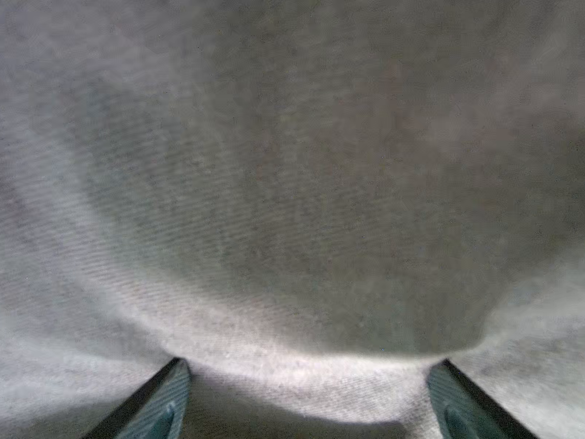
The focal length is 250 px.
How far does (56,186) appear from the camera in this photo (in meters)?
0.074

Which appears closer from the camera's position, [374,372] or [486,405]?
[486,405]

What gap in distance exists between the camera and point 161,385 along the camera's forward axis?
0.258 ft

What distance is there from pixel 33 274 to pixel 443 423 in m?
0.143

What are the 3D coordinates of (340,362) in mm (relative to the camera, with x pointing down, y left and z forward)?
(49, -18, 88)

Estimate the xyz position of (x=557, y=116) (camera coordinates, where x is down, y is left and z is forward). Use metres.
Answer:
(-0.025, -0.068, 0.060)

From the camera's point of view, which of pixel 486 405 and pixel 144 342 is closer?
pixel 486 405

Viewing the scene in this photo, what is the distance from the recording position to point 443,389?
0.079 meters

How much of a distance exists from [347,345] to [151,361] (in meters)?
0.073

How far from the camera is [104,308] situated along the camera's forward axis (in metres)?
0.087

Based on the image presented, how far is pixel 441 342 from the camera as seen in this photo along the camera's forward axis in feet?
0.278

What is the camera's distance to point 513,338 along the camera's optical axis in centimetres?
8.3

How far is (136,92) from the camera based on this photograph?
65mm

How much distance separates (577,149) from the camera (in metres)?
0.062

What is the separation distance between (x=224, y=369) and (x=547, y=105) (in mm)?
123

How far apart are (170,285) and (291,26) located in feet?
0.253

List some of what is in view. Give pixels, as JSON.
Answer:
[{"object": "fabric", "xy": [300, 190]}]
